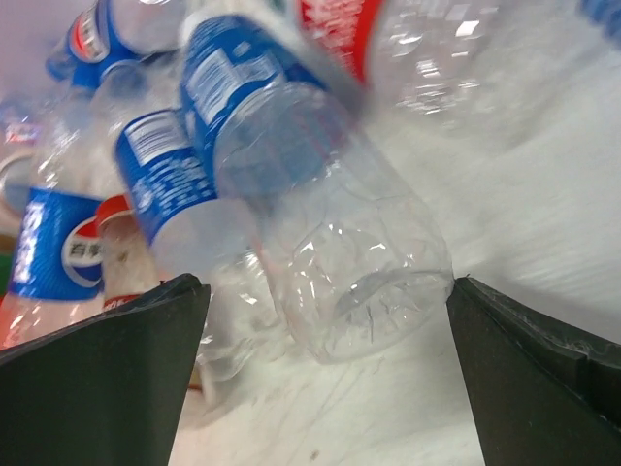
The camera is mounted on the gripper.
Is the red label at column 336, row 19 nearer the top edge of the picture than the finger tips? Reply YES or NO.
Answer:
YES.
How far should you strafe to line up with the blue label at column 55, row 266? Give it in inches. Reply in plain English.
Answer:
To be in line with the blue label at column 55, row 266, the fingertips should slide 7.5 inches left.
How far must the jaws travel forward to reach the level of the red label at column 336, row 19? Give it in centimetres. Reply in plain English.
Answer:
The forward offset of the red label at column 336, row 19 from the gripper's fingertips along the gripper's pointing direction is 7.5 centimetres.
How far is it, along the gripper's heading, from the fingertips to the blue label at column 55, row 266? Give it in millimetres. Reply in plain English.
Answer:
The along-axis distance from the fingertips to the blue label at column 55, row 266 works out to 86 millimetres.
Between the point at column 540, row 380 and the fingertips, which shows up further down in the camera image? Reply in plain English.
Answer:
In the camera image, the point at column 540, row 380 appears further down.
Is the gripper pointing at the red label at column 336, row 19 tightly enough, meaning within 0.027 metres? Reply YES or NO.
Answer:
NO
